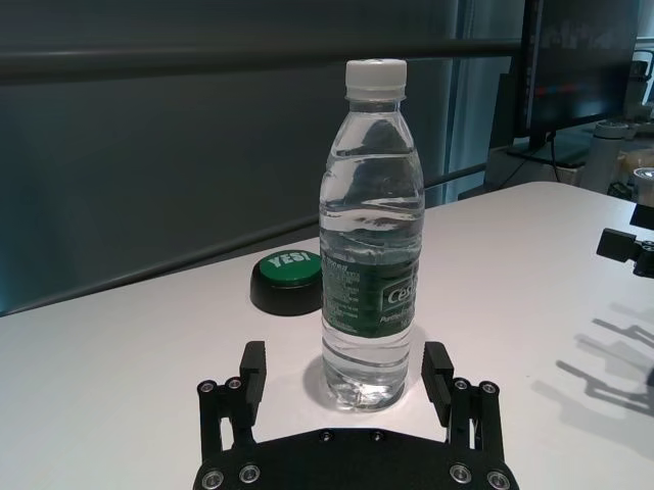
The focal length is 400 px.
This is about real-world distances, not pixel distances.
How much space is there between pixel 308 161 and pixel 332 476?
3.117 feet

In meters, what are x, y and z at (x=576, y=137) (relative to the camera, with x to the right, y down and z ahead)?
(0.704, -0.298, 1.104)

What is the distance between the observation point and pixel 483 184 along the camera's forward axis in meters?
1.259

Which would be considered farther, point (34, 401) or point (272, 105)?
point (272, 105)

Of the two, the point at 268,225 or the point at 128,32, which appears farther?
the point at 268,225

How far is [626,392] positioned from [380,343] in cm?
18.9

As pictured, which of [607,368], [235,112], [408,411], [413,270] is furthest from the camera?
[235,112]

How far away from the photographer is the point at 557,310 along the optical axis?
370 mm

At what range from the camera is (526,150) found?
43.32 inches

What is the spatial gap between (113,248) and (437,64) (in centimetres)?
102.2

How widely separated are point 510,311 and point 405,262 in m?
0.197

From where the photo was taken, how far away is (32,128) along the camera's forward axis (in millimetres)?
660

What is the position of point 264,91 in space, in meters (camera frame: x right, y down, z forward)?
(-0.130, -0.334, 0.870)

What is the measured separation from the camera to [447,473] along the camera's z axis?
0.096m

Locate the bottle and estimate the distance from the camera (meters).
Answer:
[373, 256], 0.220 meters

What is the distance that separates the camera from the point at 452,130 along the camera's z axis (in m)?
1.333

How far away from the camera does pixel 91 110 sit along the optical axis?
2.282 feet

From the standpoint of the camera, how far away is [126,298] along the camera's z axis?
0.406 meters
